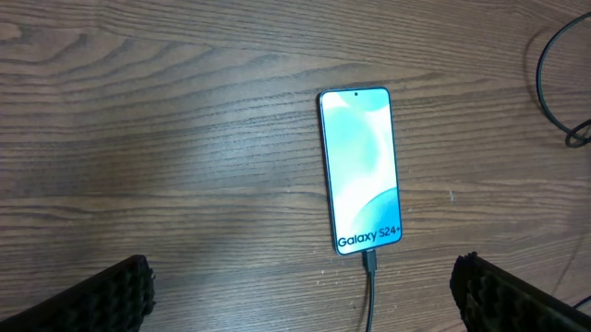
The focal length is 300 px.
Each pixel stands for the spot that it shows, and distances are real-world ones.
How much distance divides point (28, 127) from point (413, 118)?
332 millimetres

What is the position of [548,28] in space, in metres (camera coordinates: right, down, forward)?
(0.317, -0.174, 0.372)

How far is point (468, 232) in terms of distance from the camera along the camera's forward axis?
1.139 ft

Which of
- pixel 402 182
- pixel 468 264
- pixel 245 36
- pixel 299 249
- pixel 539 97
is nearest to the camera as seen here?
pixel 468 264

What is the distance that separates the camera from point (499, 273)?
8.1cm

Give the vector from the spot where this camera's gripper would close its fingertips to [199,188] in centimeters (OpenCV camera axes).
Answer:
(-8.1, -1.5, 15.6)

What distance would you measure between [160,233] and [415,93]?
279 millimetres

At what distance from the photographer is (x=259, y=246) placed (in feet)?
0.886

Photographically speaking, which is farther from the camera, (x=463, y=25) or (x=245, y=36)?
(x=463, y=25)

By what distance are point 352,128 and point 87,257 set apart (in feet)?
0.800

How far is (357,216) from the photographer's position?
0.949ft

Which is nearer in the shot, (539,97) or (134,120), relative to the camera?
(134,120)

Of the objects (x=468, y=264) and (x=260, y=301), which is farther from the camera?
(x=260, y=301)

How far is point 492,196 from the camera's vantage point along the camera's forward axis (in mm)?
356

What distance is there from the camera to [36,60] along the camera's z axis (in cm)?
21.2

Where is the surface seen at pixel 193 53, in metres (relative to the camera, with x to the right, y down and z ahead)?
(-0.084, -0.092, 0.245)

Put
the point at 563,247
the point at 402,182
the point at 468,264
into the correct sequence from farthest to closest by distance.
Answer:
the point at 563,247
the point at 402,182
the point at 468,264

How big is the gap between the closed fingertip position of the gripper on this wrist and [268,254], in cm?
18.5

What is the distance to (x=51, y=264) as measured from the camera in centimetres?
22.1

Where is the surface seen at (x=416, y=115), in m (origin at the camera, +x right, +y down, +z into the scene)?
(0.127, -0.054, 0.316)

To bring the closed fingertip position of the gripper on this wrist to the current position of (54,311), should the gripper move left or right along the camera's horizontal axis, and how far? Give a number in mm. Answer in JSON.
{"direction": "left", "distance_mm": 48}

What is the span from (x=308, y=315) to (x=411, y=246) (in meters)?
0.130

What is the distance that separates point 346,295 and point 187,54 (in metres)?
0.267

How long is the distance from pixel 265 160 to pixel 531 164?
0.340 metres

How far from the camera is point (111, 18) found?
22.5cm

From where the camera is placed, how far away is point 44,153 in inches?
8.53

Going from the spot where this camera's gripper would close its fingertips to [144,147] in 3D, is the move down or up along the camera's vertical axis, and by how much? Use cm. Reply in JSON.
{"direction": "up", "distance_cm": 4.9}
